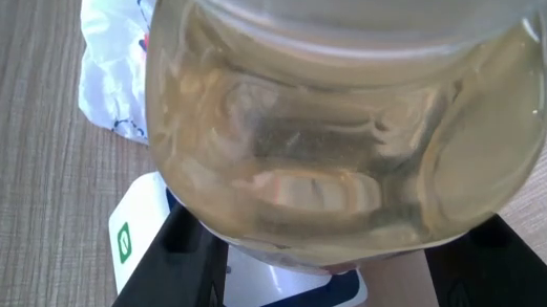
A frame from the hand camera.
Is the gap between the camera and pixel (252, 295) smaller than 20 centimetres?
Yes
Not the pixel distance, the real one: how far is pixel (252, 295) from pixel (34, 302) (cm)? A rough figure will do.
About 10 centimetres
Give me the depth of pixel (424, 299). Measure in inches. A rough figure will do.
About 12 inches
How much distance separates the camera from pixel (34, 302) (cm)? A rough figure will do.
About 16 centimetres
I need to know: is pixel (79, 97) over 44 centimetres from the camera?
No
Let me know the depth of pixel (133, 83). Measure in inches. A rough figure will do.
About 9 inches
